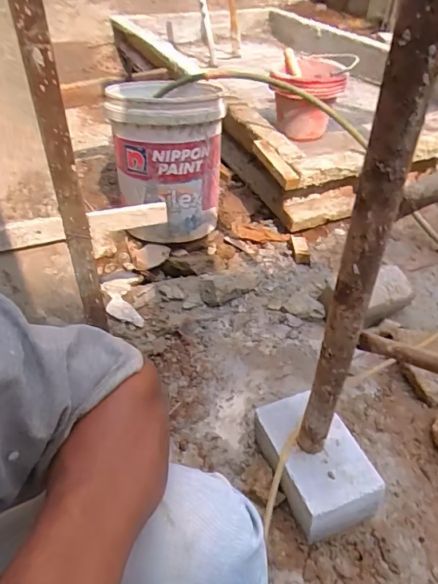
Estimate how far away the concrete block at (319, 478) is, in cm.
75.7
